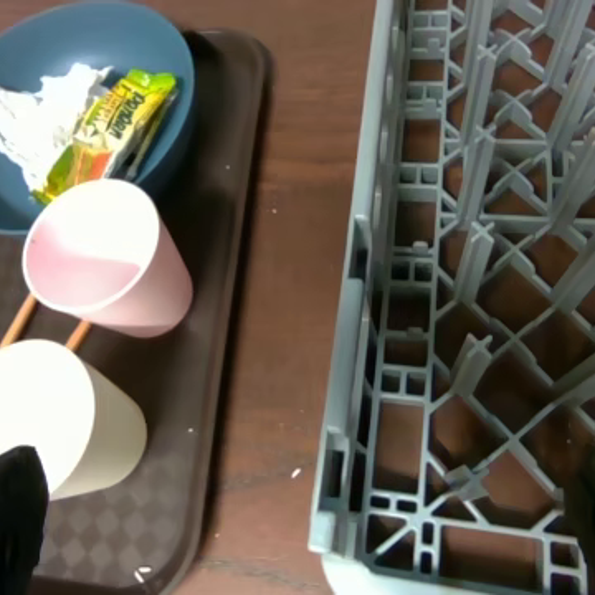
After the wrist spins the camera 180 degrees about its viewing axis, where does the pale whitish cup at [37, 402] appear, right or left?
=> right
Reading the photo right to left like a line of Arabic text, do you come to the pale whitish cup before or after the photo's centre?
=> after
